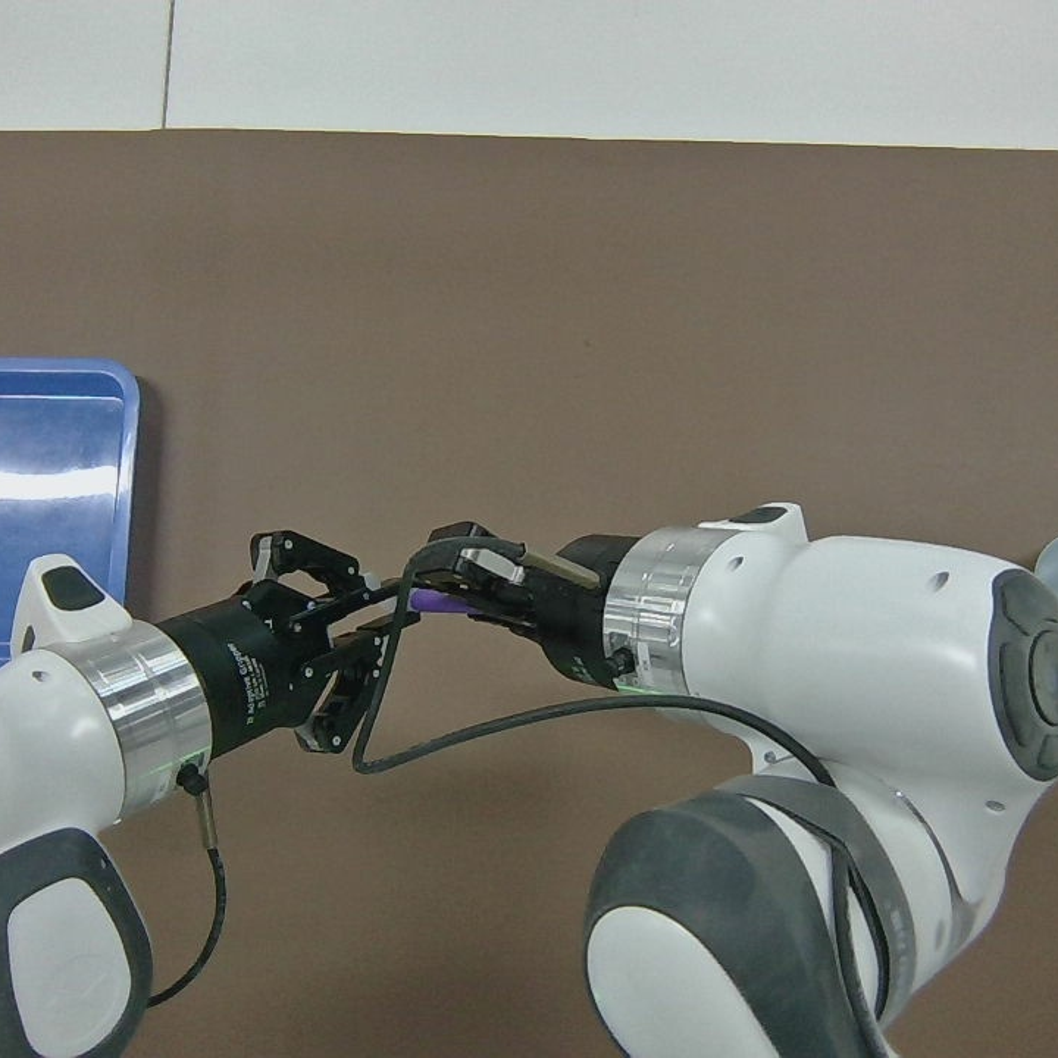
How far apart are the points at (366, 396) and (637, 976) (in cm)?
66.2
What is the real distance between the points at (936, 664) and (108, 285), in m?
0.827
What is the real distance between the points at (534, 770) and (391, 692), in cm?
13.8
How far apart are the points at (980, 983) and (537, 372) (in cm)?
63.7
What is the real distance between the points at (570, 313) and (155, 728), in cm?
57.1
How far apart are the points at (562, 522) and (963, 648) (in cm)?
57.3
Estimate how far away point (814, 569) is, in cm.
38.1
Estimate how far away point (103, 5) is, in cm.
94.7
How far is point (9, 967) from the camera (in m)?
0.383
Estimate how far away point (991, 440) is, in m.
0.896
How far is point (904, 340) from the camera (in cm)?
91.3
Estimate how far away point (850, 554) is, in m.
0.380
